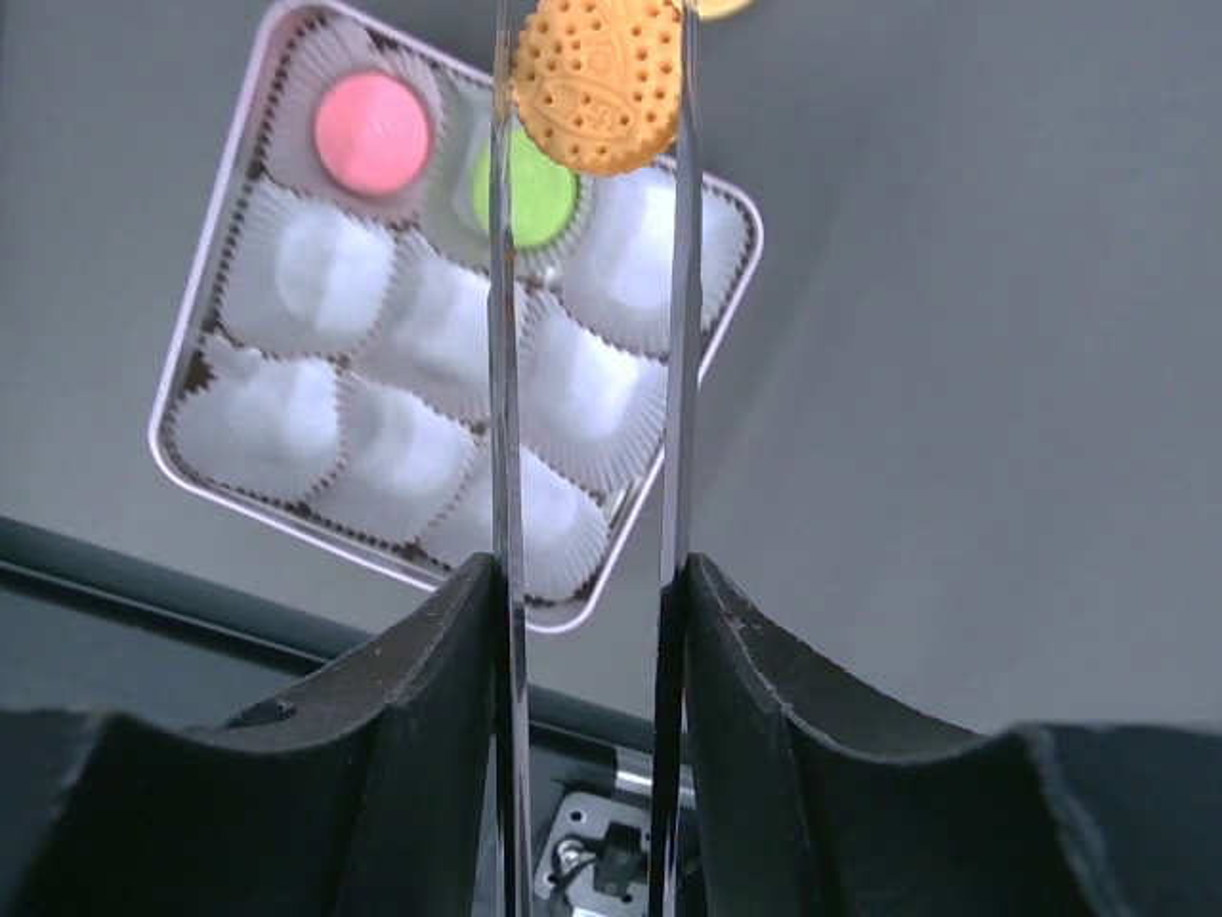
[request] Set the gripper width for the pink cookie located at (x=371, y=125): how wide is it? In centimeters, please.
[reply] 4.4 centimeters wide.
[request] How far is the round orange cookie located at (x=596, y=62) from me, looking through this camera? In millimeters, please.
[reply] It's about 183 millimeters away.
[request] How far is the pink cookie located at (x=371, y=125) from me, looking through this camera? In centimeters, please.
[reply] It's roughly 28.9 centimeters from the lens.
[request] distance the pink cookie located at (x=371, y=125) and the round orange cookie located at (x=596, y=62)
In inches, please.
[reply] About 5.6 inches apart.
